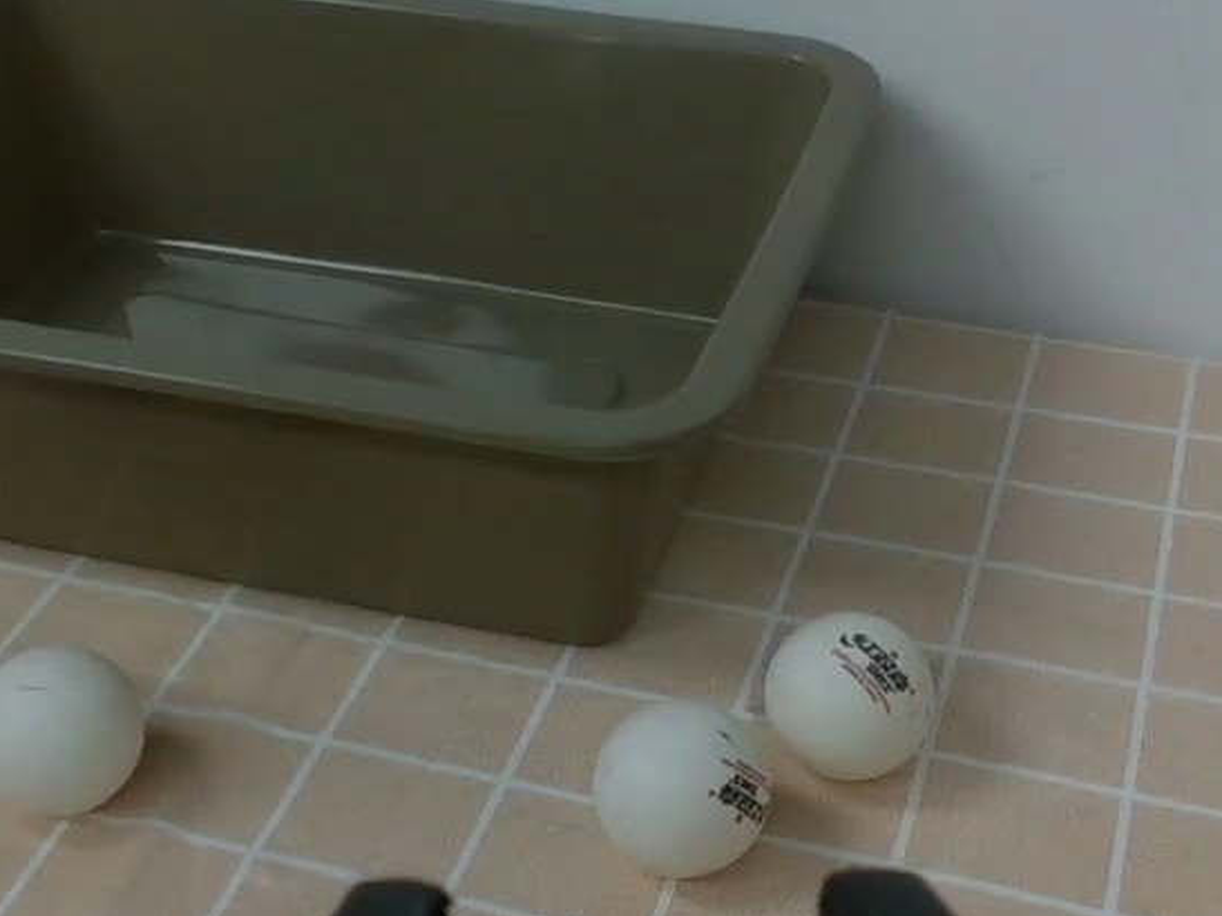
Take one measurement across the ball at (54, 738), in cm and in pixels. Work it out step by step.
Actual size ~ 4.0 cm
Edge pixels: (54, 646), (54, 816)
Size in pixels = 816 - 646 = 170 px
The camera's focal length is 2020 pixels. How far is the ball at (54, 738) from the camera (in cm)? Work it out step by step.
Distance = focal length * actual size / size in pixels = 2020 * 4.0 / 170 = 47.5 cm
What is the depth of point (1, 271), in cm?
68.2
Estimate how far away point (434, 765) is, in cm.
50.0
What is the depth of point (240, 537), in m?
0.537
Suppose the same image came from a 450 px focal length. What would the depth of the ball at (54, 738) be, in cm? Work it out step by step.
Distance = focal length * actual size / size in pixels = 450 * 4.0 / 170 = 10.6 cm
